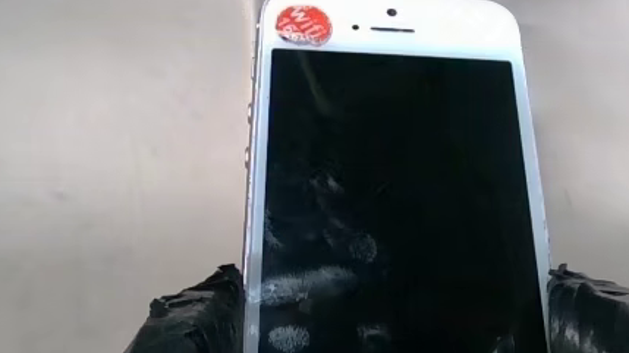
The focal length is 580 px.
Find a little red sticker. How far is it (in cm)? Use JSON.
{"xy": [301, 24], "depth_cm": 11.7}
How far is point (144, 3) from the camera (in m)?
0.137
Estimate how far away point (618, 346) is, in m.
0.074
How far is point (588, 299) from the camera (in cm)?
8.4
